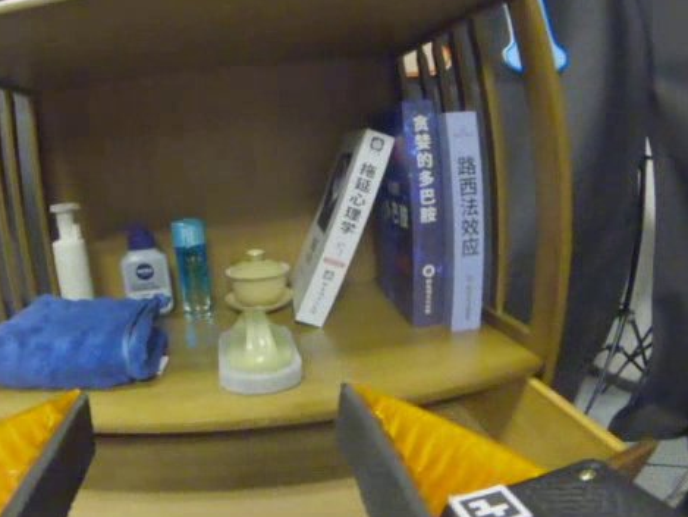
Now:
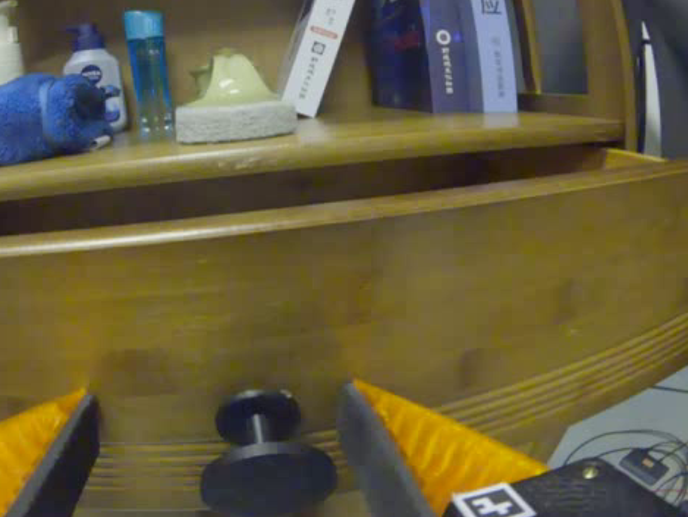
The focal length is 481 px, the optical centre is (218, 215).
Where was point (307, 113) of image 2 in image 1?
[317, 325]
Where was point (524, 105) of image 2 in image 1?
[486, 321]
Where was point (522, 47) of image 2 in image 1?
[492, 277]
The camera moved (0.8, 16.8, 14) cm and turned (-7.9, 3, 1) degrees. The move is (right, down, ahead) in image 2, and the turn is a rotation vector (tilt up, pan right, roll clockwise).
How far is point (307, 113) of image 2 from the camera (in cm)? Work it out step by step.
Same point in image 1: (317, 325)
Lens distortion: too large to triangulate
Depth by eye: about 41.7 cm
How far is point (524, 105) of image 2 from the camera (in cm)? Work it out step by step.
Same point in image 1: (486, 321)
Lens distortion: too large to triangulate
Depth by eye: about 34.0 cm
